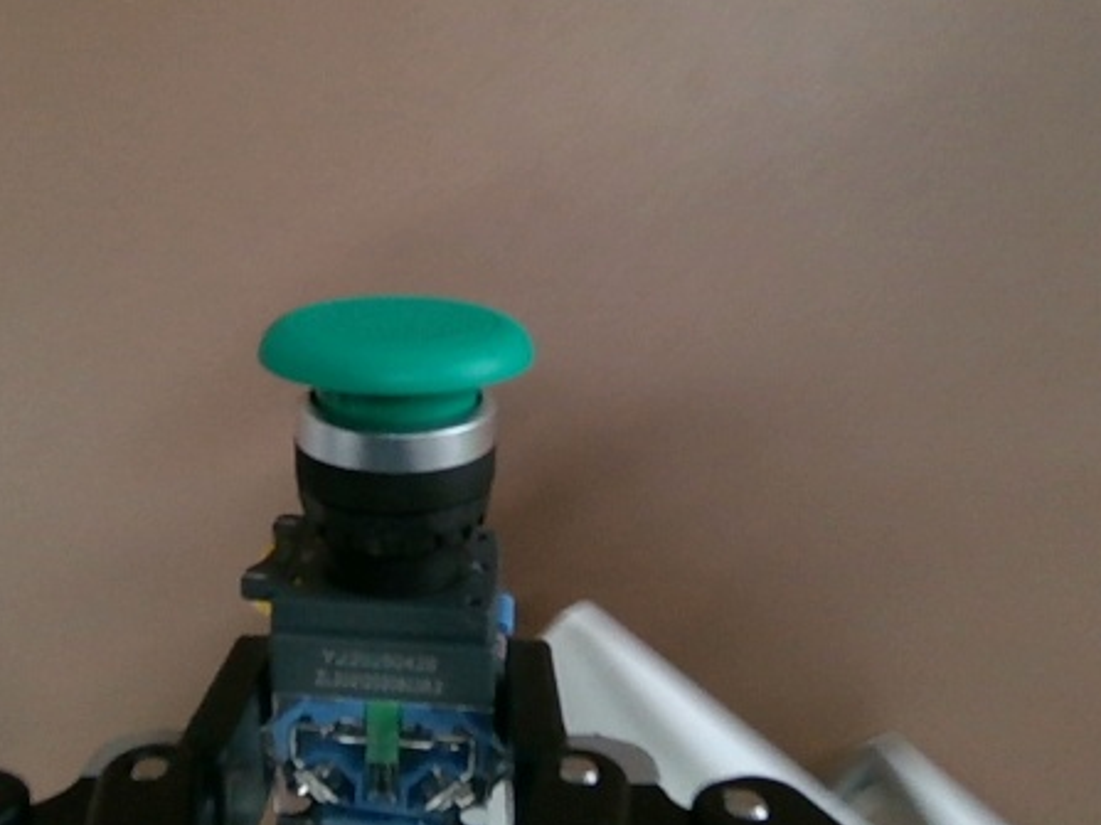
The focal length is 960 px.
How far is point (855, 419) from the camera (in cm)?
35.2
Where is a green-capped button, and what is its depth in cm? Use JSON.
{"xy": [395, 365], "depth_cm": 12.7}
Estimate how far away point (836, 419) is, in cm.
35.3
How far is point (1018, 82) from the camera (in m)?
0.33
